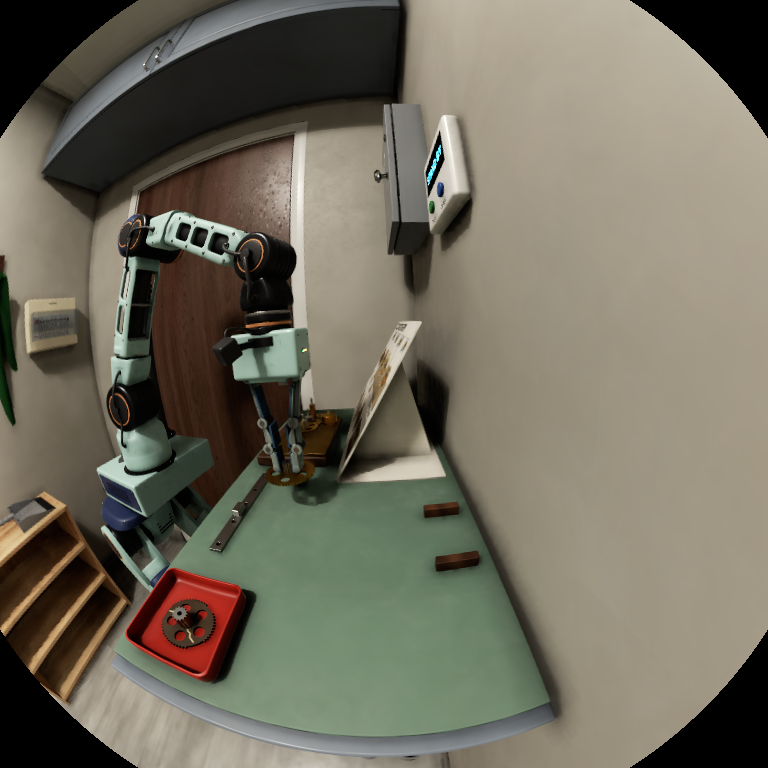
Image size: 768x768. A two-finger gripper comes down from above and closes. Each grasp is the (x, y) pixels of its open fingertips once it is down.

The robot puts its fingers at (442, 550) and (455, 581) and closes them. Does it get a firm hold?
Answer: Yes

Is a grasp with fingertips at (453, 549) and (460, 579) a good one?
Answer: Yes

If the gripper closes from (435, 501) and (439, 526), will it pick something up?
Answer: Yes

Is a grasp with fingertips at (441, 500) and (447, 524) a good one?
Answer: Yes

